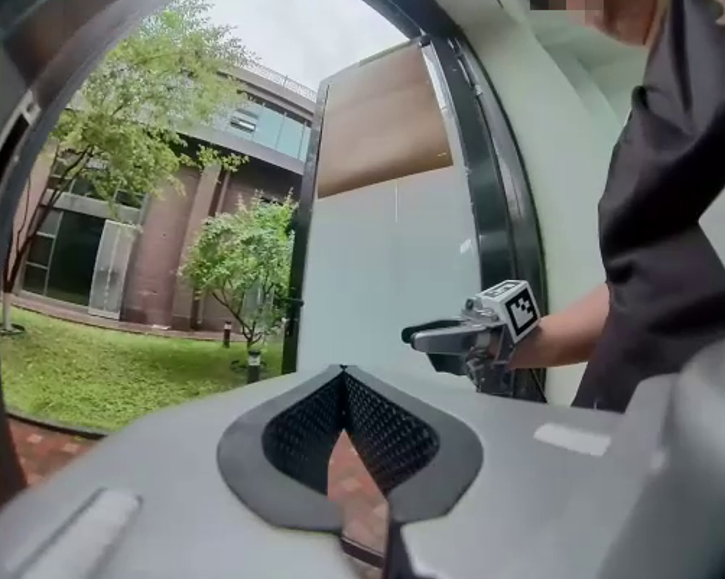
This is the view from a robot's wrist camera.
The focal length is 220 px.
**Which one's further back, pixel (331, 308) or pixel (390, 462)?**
pixel (331, 308)

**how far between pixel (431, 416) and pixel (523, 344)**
315 mm

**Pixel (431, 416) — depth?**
69 mm

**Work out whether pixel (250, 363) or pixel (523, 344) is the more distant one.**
pixel (250, 363)

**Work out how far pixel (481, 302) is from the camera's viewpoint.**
321 mm

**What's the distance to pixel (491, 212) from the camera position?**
536 mm

